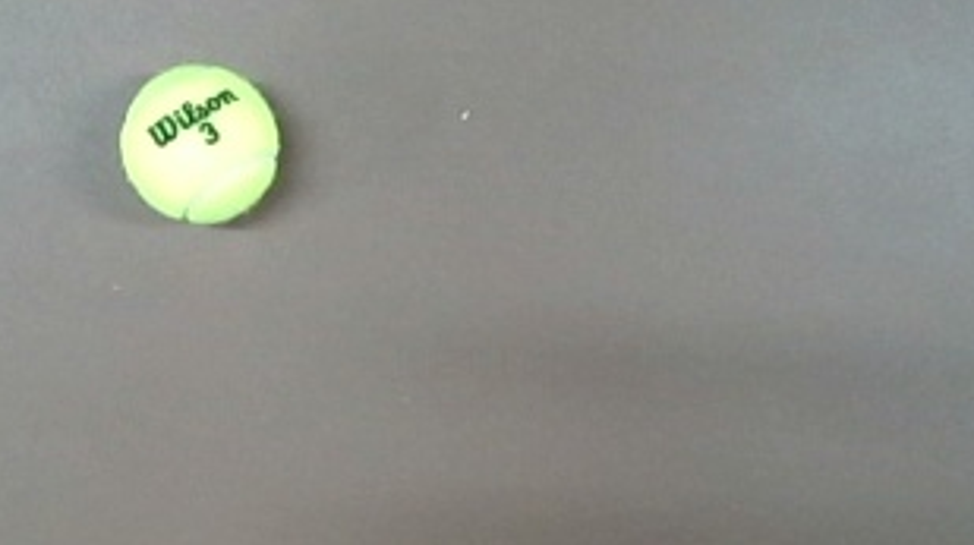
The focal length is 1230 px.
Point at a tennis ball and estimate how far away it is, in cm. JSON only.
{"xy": [197, 140], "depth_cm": 51.2}
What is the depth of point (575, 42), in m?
0.570
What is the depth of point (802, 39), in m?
0.574
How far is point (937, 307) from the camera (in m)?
0.599
